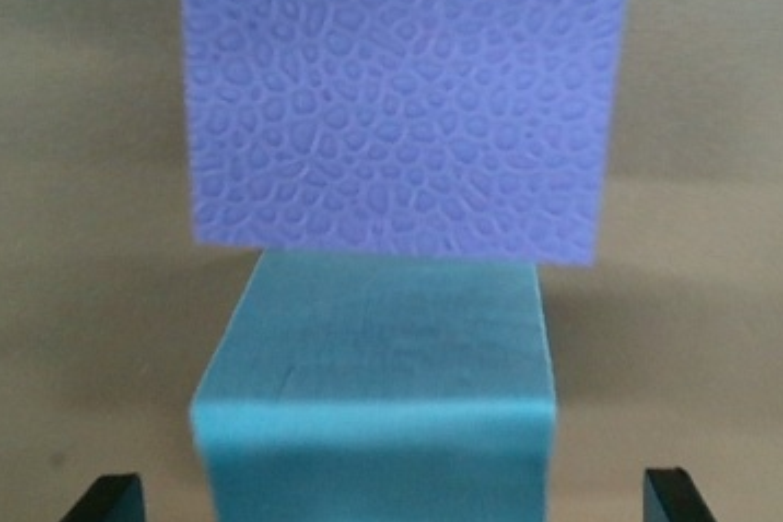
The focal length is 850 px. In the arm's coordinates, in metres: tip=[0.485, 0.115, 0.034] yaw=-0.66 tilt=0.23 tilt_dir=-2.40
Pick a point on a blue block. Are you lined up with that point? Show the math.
Blue block: pixel (381, 475)
Where the gripper would land: (395, 488)
Offset right in the image ~ 0.000 m
Offset up in the image ~ 0.021 m
Image right, in the arm's axes = (cos(yaw), sin(yaw)) = (cos(-0.66), sin(-0.66)) = (0.790, -0.613)
Image up, in the arm's axes = (-sin(yaw), cos(yaw)) = (0.613, 0.790)
Move = offset right * image right + offset up * image up = 0.000 * (0.790, -0.613) + 0.021 * (0.613, 0.790) = (0.013, 0.017) m
Target = tip + move = (0.485, 0.115) + (0.013, 0.017) = (0.498, 0.132) m
Length of the move = sqrt(0.013**2 + 0.017**2) = 0.021 m
Lined up (within 0.02 m)? 0.021 >= 0.02, so no
